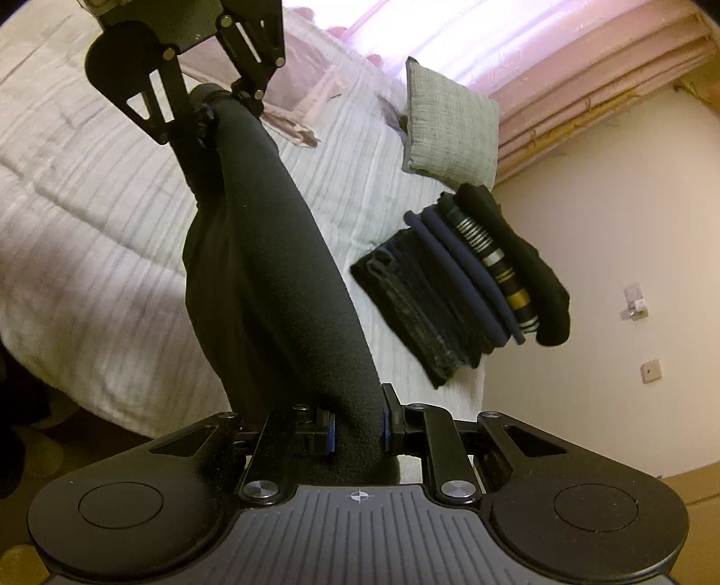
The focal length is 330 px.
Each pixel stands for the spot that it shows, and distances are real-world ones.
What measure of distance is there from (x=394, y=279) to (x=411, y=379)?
0.211 m

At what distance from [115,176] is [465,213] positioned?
0.619 m

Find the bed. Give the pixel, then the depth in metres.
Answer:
(90, 189), 0.349 metres

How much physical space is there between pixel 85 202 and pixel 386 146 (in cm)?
79.3

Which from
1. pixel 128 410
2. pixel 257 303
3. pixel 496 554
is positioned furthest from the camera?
pixel 128 410

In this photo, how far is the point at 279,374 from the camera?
118 mm

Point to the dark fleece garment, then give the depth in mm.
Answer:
(279, 269), 111 mm

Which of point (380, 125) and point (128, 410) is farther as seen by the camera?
point (380, 125)

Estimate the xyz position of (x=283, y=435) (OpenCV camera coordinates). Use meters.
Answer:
(-0.018, 0.033, 0.077)

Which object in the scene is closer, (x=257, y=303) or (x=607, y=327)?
(x=257, y=303)

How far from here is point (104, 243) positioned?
0.352 m

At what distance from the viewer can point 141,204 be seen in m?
0.406

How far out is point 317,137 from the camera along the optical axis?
72.9cm

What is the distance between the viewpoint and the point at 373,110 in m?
0.965

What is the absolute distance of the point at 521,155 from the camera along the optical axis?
6.745 feet

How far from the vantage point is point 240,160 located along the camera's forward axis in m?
0.130

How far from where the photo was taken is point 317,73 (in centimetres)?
71.0

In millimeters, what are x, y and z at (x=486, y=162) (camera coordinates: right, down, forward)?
(458, -495, 1021)

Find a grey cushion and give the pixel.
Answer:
[450, 121]

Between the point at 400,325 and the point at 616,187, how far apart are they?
6.243 feet
